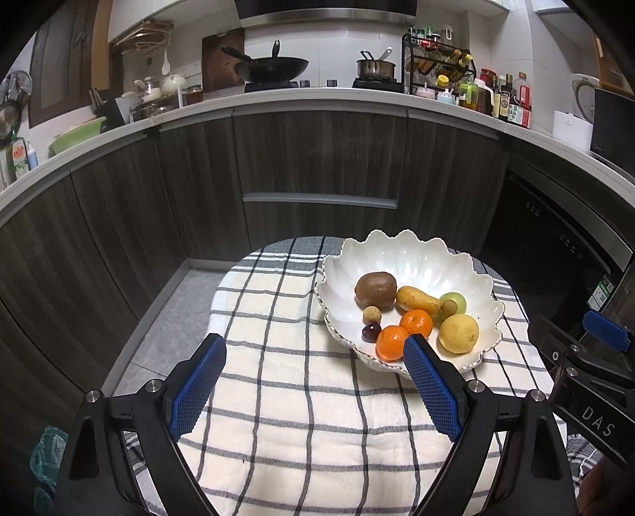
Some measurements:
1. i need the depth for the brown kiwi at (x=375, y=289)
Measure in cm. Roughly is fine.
The camera is 34 centimetres from the brown kiwi at (x=375, y=289).
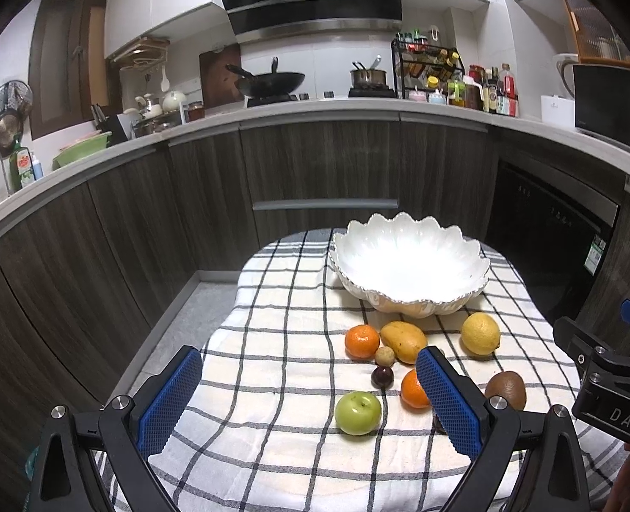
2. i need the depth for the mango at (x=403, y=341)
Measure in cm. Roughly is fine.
The camera is 30 centimetres from the mango at (x=403, y=341).
